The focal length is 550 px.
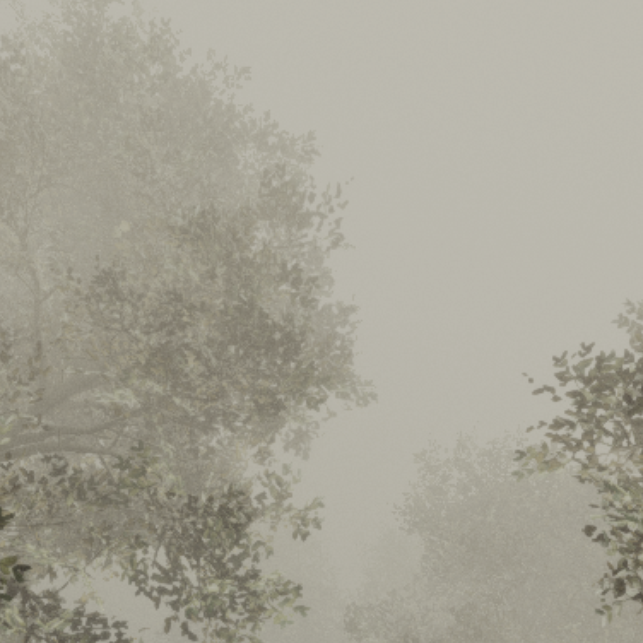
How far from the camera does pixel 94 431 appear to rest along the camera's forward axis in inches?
415

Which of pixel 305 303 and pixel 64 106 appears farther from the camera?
pixel 64 106

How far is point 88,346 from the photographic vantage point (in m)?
12.3

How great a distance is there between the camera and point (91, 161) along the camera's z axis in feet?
42.4

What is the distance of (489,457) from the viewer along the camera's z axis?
20.3 metres

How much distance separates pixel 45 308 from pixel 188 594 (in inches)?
363

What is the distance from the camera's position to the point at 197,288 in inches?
422

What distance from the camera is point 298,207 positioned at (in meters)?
10.5

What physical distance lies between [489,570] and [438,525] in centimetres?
269

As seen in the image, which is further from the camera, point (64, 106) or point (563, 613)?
point (563, 613)

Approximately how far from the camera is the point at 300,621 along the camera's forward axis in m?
34.2

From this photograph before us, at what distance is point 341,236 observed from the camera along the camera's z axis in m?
10.5

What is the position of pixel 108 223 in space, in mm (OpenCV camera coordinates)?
(-5071, -2263, 12967)

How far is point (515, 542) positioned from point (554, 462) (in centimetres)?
1232

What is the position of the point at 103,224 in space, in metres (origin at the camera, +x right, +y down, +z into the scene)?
(-5.36, -2.30, 13.38)

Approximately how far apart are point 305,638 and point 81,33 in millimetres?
34583

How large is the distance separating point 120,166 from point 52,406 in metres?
5.24

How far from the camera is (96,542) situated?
40.0 ft

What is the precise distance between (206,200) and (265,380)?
5051 millimetres

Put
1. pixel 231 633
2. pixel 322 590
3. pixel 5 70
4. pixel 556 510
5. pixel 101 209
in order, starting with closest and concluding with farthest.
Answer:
pixel 231 633 → pixel 5 70 → pixel 101 209 → pixel 556 510 → pixel 322 590

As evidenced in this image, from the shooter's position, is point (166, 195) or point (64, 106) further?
point (64, 106)

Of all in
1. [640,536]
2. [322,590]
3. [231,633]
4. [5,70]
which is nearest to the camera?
[640,536]
